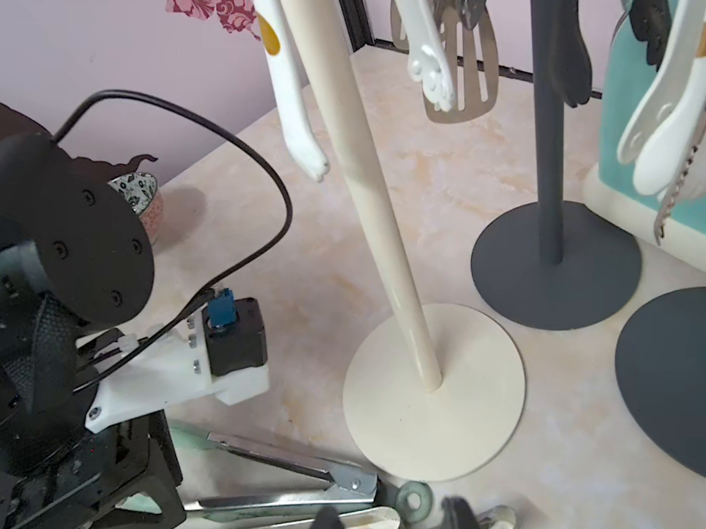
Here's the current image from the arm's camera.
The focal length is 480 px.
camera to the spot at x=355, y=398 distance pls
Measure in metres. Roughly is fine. ~0.38 metres
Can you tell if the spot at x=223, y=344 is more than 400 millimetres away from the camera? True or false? false
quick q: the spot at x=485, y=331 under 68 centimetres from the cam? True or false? true
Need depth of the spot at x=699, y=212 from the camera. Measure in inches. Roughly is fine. ~13 inches
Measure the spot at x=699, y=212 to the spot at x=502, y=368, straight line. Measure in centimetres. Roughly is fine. ~18 centimetres
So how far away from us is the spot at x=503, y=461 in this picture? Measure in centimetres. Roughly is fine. ~32 centimetres
